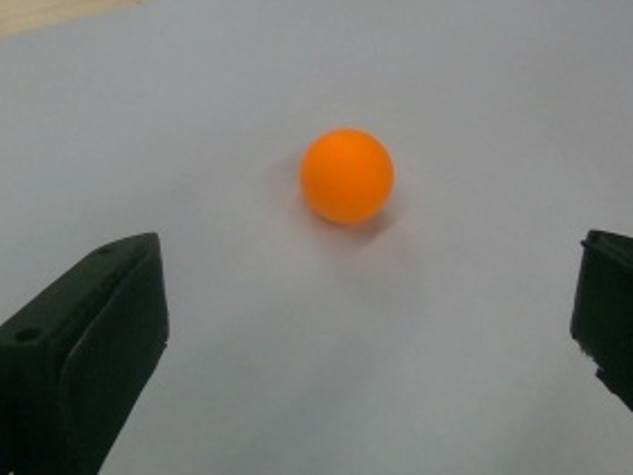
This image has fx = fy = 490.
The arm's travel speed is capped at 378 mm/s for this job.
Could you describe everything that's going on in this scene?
A plain, smooth orange ball rests on a pale grey or white surface, with a soft shadow beneath it. Two dark gripper fingers reach in from the left and right edges, open and not touching the ball. A bit of light tan surface shows in the top left corner.

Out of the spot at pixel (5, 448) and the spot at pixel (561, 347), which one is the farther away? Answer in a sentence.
The spot at pixel (561, 347) is farther.

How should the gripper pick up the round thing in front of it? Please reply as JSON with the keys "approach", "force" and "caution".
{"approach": "centre the jaws on either side of it and close them slowly", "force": "light", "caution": "it could roll away if one jaw touches it first"}

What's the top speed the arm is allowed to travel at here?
The arm may travel at up to 378 mm/s.

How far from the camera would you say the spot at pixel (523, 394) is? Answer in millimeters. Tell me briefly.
182 mm.

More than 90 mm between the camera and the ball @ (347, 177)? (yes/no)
yes

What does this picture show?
It shows an orange ball on a pale surface between the two open, dark fingers of a gripper.

